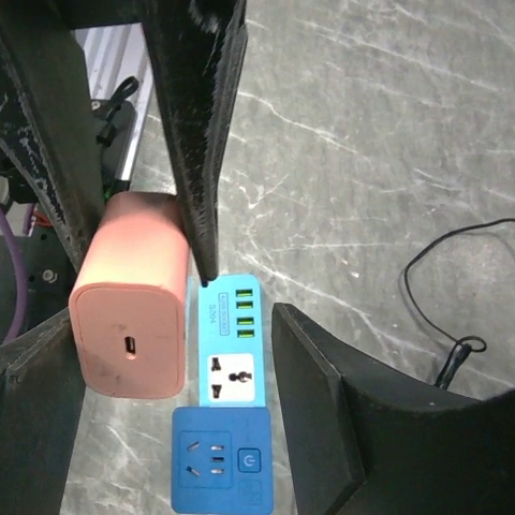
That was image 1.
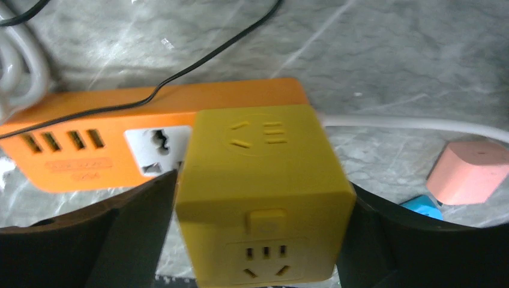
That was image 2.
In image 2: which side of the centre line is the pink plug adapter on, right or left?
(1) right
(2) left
1
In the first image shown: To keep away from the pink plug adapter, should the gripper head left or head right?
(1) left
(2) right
2
